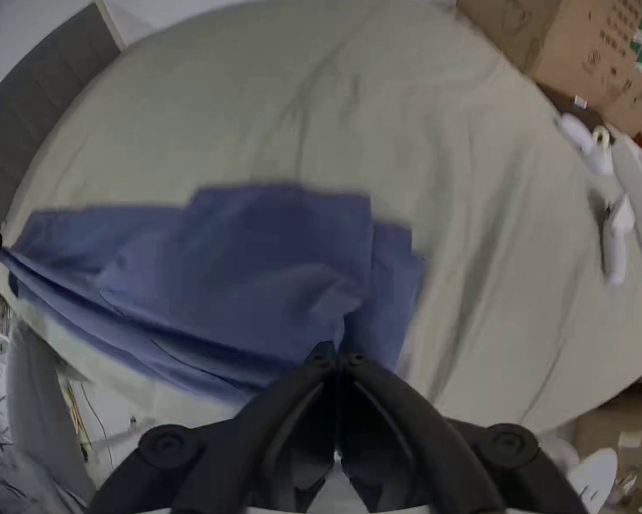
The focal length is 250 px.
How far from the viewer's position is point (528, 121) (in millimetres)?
247

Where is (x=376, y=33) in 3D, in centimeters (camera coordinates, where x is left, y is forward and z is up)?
(-10.5, 34.7, 44.9)

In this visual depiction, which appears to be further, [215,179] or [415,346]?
[215,179]

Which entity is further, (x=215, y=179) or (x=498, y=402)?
(x=215, y=179)

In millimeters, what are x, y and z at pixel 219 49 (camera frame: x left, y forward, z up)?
(228, 371, 437)

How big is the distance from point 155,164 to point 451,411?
421 mm

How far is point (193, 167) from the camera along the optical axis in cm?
25.2

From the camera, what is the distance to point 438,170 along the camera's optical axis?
0.736 feet

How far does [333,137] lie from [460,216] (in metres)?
0.16

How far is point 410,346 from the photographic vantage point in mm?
174

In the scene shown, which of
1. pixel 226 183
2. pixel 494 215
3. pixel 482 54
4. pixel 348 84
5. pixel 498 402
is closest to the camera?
pixel 498 402

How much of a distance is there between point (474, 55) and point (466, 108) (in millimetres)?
236

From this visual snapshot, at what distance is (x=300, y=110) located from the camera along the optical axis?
0.27m

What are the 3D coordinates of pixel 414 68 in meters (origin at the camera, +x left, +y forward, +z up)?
(-0.144, 0.291, 0.294)

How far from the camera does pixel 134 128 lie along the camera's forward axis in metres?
0.31

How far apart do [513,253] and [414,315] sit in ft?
0.40

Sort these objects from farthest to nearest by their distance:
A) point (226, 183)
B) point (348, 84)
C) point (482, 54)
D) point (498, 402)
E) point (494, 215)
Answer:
1. point (482, 54)
2. point (348, 84)
3. point (226, 183)
4. point (494, 215)
5. point (498, 402)

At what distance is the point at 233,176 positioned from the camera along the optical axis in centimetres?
24.1

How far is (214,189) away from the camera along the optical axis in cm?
23.6

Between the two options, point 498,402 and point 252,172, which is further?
point 252,172

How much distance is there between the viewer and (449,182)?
0.716 ft

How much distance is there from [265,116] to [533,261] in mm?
347

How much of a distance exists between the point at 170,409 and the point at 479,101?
52.8 centimetres
